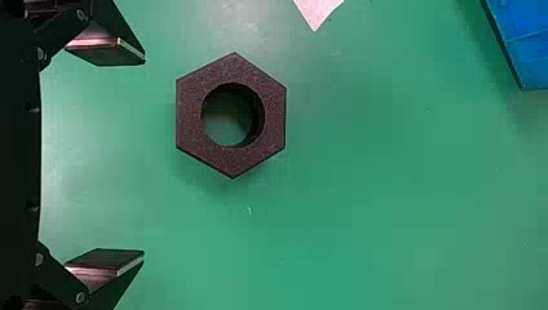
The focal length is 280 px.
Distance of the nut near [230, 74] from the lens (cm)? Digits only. 21.5
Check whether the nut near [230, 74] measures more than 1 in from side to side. yes
